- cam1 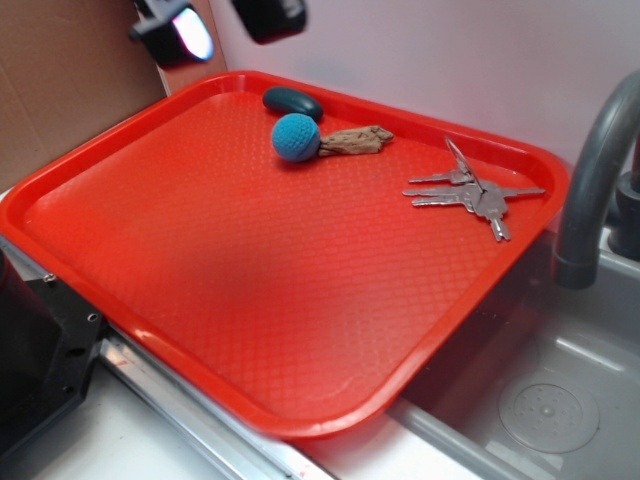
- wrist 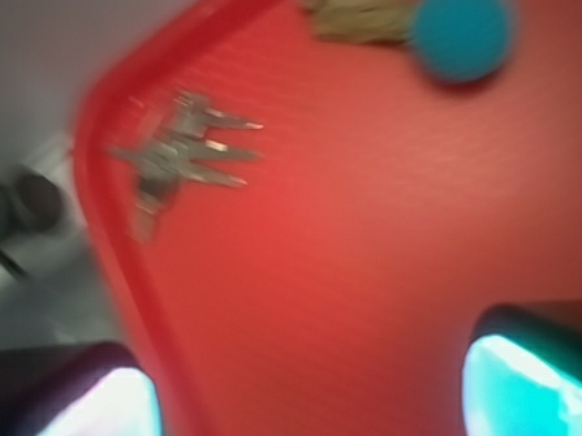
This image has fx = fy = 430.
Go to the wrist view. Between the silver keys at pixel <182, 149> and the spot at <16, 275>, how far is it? about 157 mm
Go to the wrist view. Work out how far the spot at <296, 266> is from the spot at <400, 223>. about 55 mm
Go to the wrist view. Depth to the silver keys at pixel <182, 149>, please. about 232 mm
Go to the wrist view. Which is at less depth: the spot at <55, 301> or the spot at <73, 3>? the spot at <73, 3>
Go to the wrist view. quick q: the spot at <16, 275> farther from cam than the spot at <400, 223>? yep
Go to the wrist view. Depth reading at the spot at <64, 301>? about 275 mm
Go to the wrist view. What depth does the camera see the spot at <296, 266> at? about 214 mm
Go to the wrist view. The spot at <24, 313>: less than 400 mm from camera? yep
